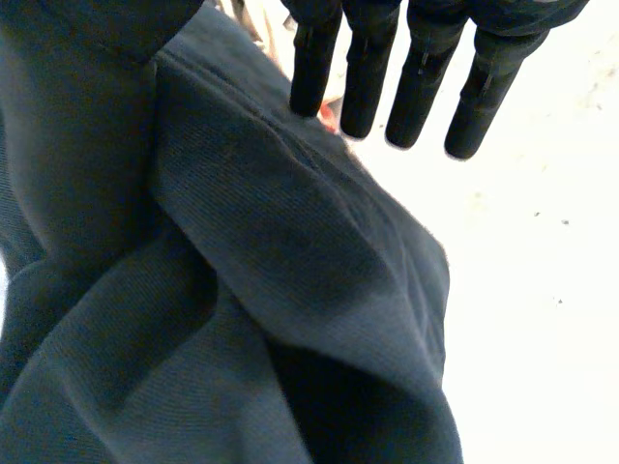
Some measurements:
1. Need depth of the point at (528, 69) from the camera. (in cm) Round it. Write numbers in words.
Sixty centimetres
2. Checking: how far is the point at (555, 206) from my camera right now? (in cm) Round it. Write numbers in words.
Fifty-seven centimetres
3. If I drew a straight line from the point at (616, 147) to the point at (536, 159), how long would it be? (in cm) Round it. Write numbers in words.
Ten centimetres
